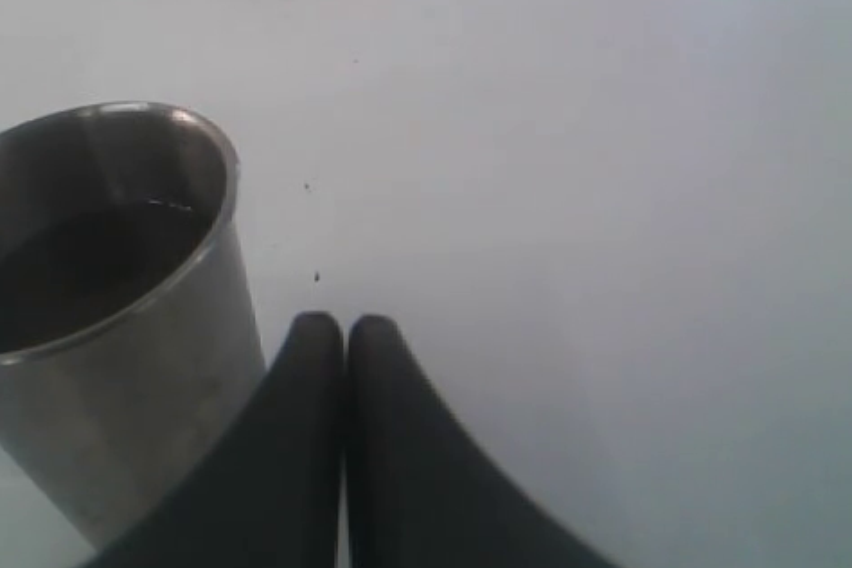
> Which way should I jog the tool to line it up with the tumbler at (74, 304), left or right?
left
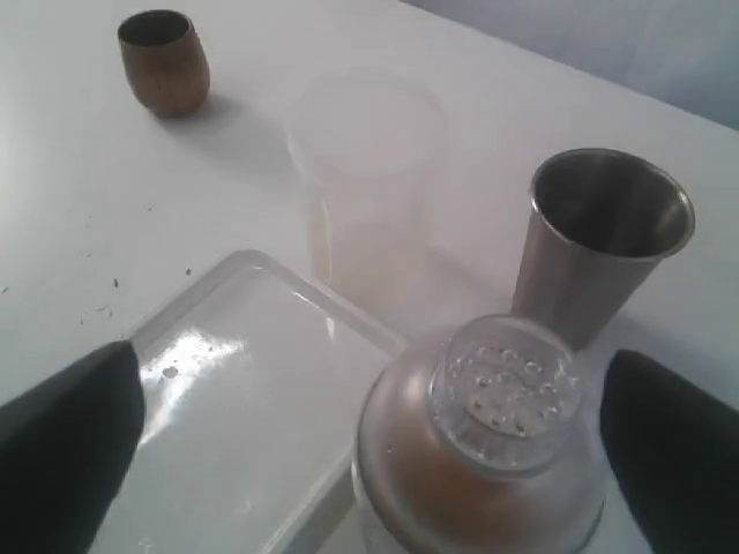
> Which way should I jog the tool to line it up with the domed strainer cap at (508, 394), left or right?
right
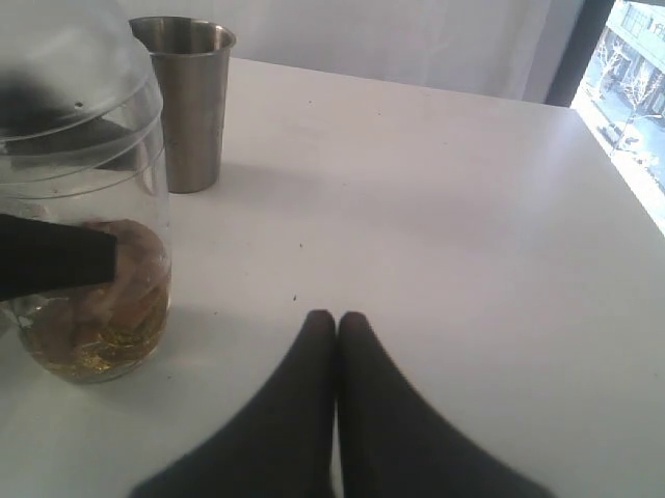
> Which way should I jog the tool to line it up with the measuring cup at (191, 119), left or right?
left
